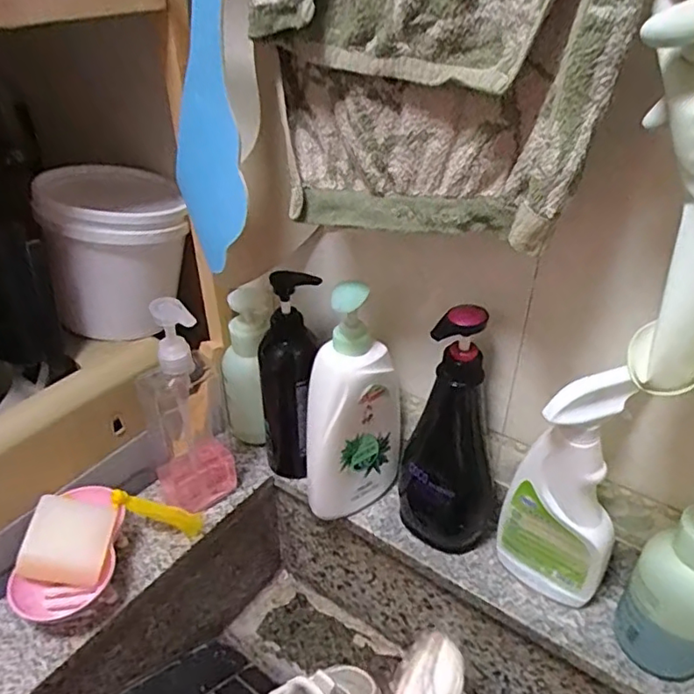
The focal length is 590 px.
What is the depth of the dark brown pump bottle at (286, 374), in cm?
64.4
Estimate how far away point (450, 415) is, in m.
0.538
